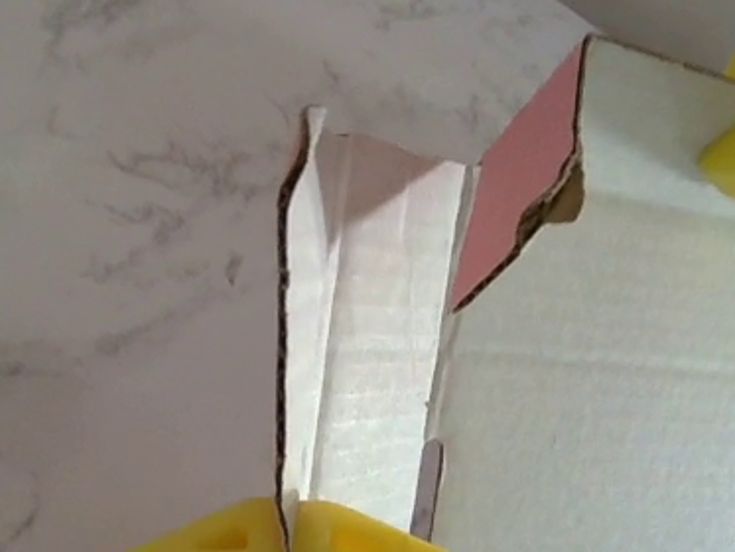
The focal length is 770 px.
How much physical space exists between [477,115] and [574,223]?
12.00 inches

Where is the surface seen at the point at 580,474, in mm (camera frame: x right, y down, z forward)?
(37, 35, 138)

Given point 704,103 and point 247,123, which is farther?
point 247,123

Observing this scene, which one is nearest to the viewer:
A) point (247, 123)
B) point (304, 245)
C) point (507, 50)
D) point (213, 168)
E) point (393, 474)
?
point (304, 245)

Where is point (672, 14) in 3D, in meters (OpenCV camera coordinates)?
(0.228, -0.196, 0.614)

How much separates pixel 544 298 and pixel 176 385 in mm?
138

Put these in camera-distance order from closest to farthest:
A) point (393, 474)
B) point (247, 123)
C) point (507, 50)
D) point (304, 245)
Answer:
point (304, 245), point (393, 474), point (247, 123), point (507, 50)

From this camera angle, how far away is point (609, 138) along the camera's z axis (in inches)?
5.06

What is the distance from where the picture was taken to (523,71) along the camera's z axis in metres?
0.488

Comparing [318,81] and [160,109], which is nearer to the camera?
[160,109]

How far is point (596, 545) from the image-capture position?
141mm

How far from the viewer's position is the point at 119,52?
0.324 m

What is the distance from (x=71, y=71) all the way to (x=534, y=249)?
239 millimetres

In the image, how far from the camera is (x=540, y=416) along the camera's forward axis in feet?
0.439

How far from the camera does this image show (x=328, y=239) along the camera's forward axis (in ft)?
0.338

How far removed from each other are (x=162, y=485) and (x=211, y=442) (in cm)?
2.1

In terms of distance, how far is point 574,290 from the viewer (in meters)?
0.134

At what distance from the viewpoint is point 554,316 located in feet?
0.437

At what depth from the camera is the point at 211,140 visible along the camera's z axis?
0.315m

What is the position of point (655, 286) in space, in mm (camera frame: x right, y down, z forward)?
(49, 2, 140)

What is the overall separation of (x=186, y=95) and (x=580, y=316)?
0.238m

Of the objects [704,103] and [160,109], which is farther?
[160,109]

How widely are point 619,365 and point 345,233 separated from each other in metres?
0.061
